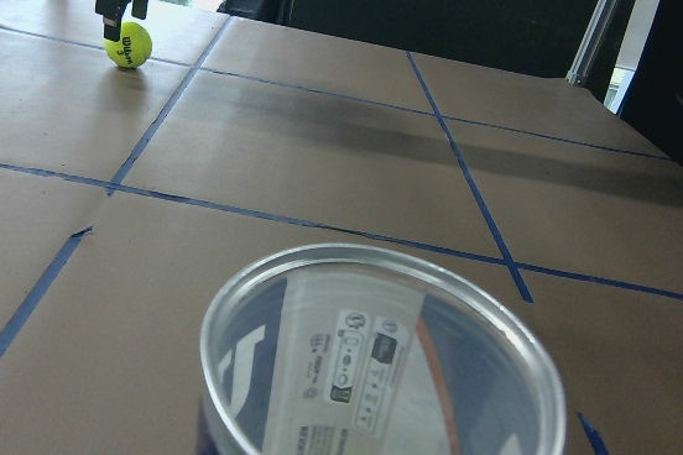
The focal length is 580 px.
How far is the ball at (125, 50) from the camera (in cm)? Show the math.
Physical span ≈ 6.3 cm
Edge pixels: (115, 61), (145, 30)
Apparent span = √((145 − 115)² + (61 − 30)²) = 43 px
Distance from the camera = focal length × physical span / apparent span = 580 × 6.3 / 43 = 85.0 cm
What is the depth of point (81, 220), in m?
0.500
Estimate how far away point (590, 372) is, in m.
0.448
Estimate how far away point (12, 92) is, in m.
0.706
